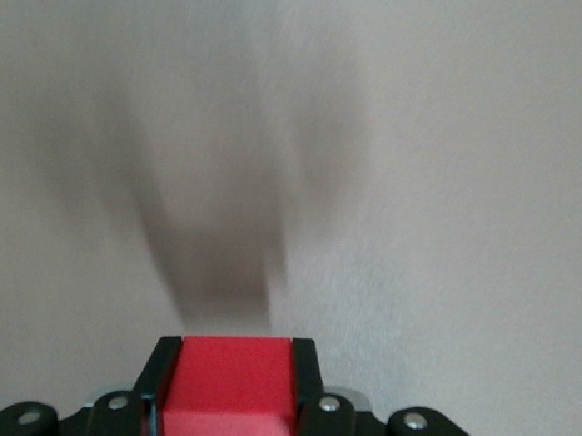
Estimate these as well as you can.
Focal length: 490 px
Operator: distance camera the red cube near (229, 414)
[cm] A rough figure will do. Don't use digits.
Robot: Twelve centimetres.
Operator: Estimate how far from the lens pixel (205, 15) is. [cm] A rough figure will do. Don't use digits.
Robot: Sixteen centimetres.
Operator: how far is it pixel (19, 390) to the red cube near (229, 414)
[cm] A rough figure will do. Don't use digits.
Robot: Thirteen centimetres.
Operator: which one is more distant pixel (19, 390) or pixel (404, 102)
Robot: Pixel (19, 390).
